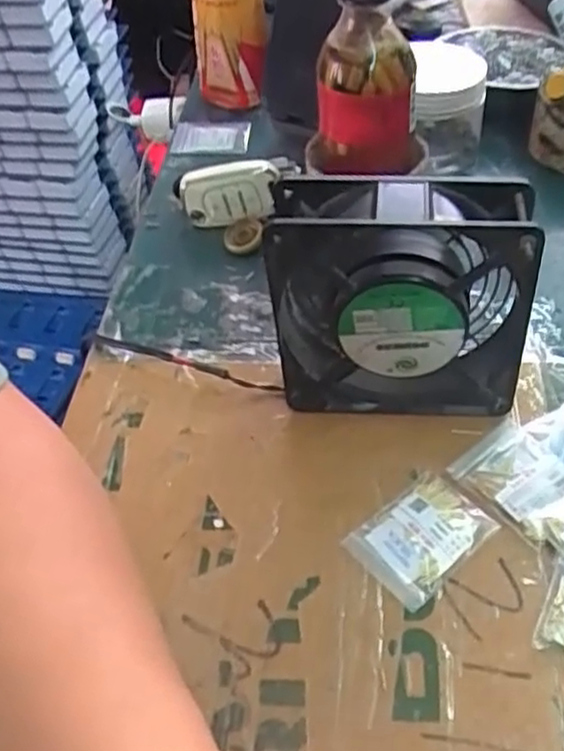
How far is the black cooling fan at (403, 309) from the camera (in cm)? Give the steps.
Endpoints: (263, 255), (543, 255)
Real span ≈ 13.8 cm
Span in pixels = 543 − 263 = 280 px
Focal length ≈ 710 px
Depth = focal length × real span ÷ span in pixels = 710 × 13.8 ÷ 280 = 35.0 cm
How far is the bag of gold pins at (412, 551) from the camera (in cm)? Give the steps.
Endpoints: (462, 494), (376, 580)
Real span ≈ 5.7 cm
Span in pixels = √((462 − 376)² + (580 − 494)²) = 122 px
Depth = focal length × real span ÷ span in pixels = 710 × 5.7 ÷ 122 = 33.2 cm
